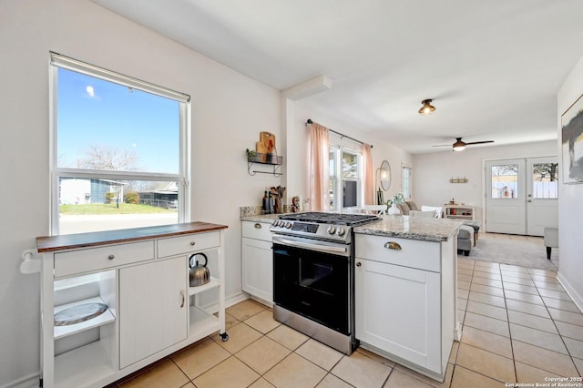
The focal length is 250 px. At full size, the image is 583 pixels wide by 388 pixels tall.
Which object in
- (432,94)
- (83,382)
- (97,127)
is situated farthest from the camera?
(432,94)

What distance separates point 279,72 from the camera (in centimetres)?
268

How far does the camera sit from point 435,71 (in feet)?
8.57

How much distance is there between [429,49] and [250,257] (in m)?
2.63

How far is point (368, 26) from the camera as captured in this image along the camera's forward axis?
6.35 feet

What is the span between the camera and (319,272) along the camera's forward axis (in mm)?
1961

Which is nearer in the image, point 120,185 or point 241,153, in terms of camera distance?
point 120,185

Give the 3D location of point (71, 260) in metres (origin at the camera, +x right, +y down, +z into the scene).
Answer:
(-1.17, 0.36, 1.31)

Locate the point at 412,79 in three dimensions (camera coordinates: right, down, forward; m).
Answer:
(1.38, -1.31, 2.80)

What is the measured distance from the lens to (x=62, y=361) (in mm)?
1524

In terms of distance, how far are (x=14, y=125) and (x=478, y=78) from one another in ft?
13.4

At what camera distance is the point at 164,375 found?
1.60 metres

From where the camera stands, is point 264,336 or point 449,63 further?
point 449,63

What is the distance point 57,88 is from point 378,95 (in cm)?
322

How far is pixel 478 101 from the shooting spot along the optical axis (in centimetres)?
345

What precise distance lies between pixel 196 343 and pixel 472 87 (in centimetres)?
403

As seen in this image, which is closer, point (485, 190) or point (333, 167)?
point (333, 167)

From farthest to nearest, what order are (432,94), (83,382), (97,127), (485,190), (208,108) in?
(485,190) > (432,94) > (208,108) > (97,127) > (83,382)

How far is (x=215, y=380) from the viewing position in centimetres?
156

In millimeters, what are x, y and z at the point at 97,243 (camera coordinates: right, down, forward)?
(-1083, 278, 1371)

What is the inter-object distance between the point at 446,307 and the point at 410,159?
733 cm

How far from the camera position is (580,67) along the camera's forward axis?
235 centimetres

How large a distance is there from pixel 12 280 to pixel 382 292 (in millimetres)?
2276
